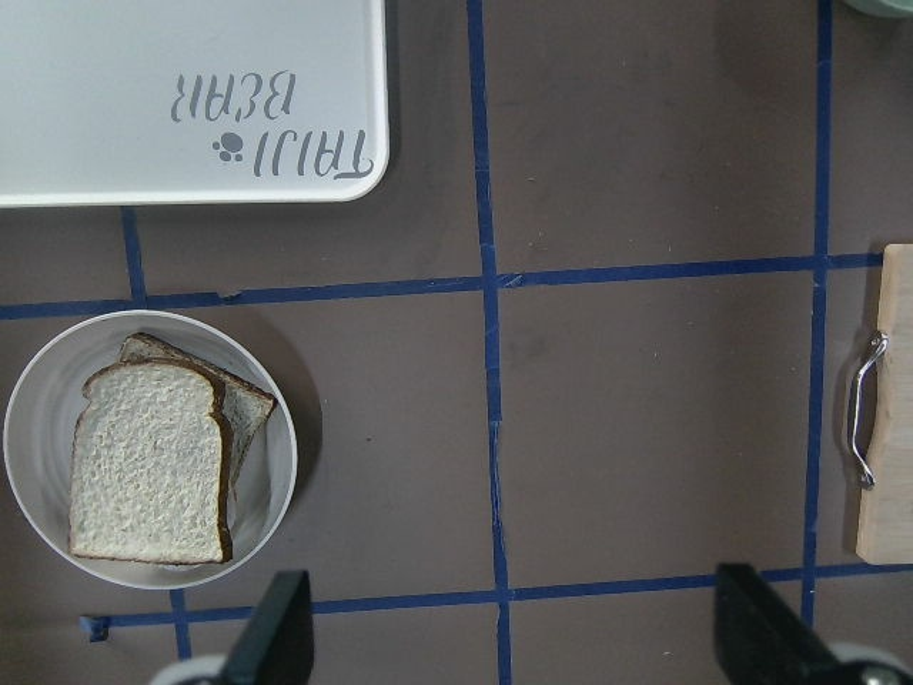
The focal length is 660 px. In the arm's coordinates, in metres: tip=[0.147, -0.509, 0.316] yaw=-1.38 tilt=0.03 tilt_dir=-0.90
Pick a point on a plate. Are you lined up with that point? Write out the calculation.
Plate: at (46, 403)
Going straight down, the gripper lands at: (464, 381)
Error right in the image ≈ -0.290 m
Error up in the image ≈ -0.005 m
Image right, in the arm's axes = (cos(yaw), sin(yaw)) = (cos(-1.38), sin(-1.38)) = (0.190, -0.982)
Image up, in the arm's axes = (-sin(yaw), cos(yaw)) = (0.982, 0.190)
Move = error right × image right + error up × image up = -0.290 × (0.190, -0.982) + (-0.005) × (0.982, 0.190) = (-0.060, 0.284) m
Target = tip + move = (0.147, -0.509) + (-0.060, 0.284) = (0.087, -0.225) m
Distance to move = √((-0.060)² + 0.284²) = 0.290 m
Lined up (within 0.02 m)? 0.290 ≥ 0.02, so no
